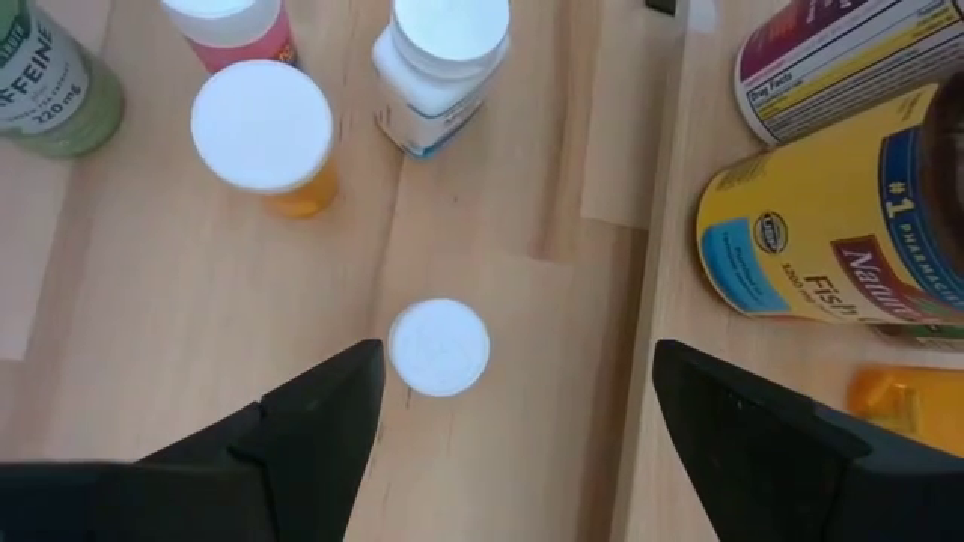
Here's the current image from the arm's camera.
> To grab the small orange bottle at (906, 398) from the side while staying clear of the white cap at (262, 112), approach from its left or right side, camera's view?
right
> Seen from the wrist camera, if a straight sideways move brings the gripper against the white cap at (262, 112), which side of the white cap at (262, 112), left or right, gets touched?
right
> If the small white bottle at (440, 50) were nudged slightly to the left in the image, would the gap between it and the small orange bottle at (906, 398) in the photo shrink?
no
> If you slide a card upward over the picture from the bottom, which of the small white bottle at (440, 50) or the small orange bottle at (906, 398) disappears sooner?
the small orange bottle
